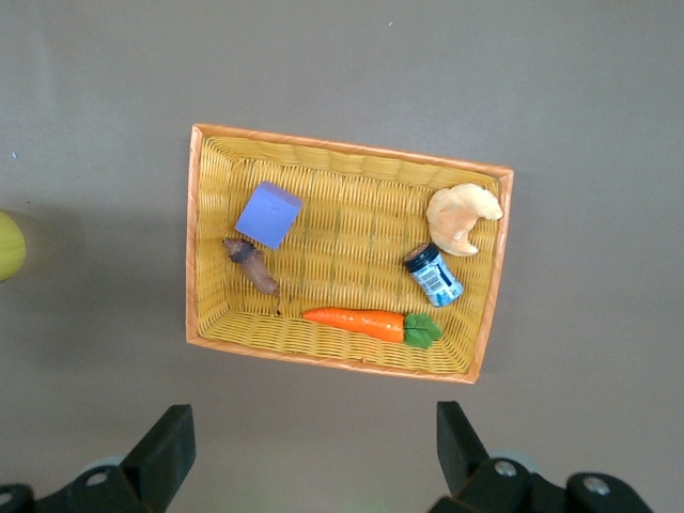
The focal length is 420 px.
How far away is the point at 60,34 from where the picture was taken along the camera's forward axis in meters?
0.540

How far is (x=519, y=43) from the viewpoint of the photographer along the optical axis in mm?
527

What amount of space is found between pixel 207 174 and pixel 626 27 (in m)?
0.561

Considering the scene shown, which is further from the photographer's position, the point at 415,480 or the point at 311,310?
the point at 415,480

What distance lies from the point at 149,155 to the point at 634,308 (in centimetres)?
71.6

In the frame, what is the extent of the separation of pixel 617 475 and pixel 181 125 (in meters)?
0.828

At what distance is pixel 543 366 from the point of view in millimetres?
606

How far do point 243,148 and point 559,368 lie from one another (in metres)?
0.544

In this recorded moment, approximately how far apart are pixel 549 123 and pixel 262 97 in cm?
38.3

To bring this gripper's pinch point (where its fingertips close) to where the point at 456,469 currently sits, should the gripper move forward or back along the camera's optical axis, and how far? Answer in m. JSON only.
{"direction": "back", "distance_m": 0.041}

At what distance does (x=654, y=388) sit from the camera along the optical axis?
1.994 feet

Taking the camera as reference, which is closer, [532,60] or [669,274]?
[532,60]

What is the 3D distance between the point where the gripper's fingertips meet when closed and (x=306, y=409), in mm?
493

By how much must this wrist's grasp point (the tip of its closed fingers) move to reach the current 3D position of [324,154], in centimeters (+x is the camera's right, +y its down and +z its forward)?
(-1.4, -18.7, 34.5)

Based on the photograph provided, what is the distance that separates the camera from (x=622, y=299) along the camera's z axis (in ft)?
1.918

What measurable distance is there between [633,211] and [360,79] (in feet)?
1.351

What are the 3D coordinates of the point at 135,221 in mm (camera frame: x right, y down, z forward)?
(-296, -52, 582)

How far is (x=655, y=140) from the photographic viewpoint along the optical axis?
544 mm

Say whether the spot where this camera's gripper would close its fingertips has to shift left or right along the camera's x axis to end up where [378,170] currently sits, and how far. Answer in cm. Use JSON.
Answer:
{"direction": "right", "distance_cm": 5.5}

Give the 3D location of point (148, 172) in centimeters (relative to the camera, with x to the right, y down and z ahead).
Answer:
(-27.2, -11.9, 57.0)

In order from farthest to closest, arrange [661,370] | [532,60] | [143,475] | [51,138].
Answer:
[661,370], [51,138], [532,60], [143,475]

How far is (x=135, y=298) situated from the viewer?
1.975ft

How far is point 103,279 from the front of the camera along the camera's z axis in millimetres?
598

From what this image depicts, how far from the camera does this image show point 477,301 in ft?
1.794

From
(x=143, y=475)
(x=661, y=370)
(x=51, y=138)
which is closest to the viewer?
(x=143, y=475)

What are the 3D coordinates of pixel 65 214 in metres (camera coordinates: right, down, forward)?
(-0.397, -0.063, 0.583)

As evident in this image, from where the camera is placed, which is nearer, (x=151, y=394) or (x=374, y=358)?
(x=374, y=358)
